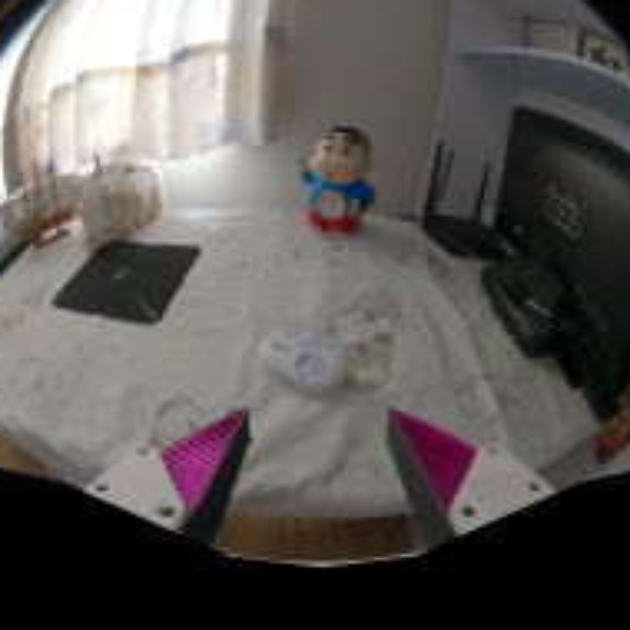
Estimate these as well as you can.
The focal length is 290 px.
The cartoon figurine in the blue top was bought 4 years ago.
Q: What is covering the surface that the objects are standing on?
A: A pale patterned tablecloth
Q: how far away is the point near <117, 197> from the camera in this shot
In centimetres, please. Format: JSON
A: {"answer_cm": 45.5}
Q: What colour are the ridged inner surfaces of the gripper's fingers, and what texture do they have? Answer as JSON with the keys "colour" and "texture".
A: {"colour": "magenta", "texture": "ridged"}
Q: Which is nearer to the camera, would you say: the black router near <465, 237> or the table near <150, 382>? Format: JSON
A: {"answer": "table"}
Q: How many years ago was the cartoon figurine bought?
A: The cartoon figurine was bought 4 years ago.
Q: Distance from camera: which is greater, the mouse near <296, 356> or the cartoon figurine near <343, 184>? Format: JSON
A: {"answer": "cartoon figurine"}
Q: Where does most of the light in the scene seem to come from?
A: The curtained window
